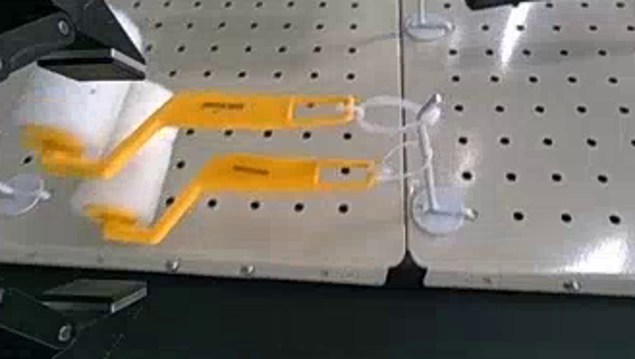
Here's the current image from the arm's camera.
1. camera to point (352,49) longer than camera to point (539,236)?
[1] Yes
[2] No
[1]
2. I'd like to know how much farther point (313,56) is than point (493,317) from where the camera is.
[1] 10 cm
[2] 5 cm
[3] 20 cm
[1]
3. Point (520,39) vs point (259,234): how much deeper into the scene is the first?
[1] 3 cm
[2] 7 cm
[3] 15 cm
[2]
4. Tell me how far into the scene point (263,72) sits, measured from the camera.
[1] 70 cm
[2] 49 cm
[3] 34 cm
[3]
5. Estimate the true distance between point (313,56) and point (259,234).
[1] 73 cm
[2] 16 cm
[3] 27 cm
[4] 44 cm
[2]
